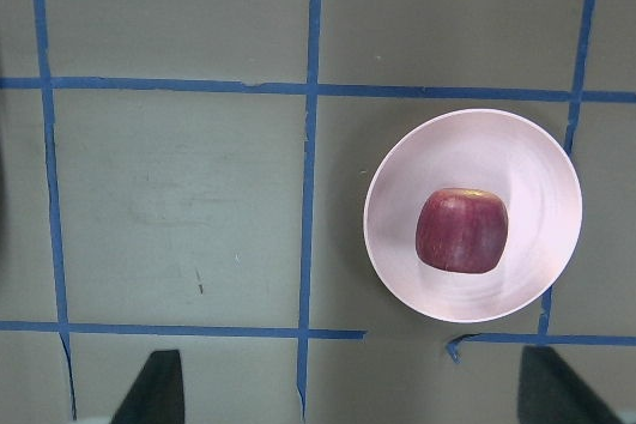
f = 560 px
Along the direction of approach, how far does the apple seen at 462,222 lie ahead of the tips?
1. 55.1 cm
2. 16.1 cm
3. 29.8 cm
3
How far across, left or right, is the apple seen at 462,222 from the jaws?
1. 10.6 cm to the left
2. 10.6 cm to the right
2
